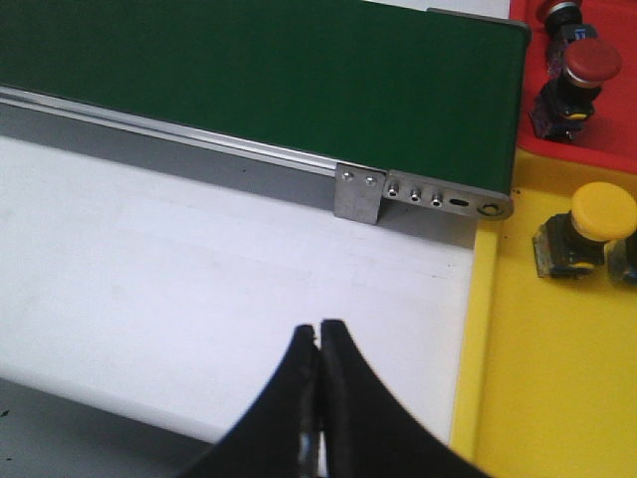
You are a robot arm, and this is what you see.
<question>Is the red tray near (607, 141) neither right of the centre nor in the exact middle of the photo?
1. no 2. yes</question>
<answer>1</answer>
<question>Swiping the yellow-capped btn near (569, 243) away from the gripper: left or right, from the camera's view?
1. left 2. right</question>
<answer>2</answer>
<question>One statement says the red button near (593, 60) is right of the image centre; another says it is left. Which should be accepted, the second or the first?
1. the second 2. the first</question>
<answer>2</answer>
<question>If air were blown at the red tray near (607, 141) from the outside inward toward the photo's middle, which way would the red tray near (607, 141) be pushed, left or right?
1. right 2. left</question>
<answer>2</answer>
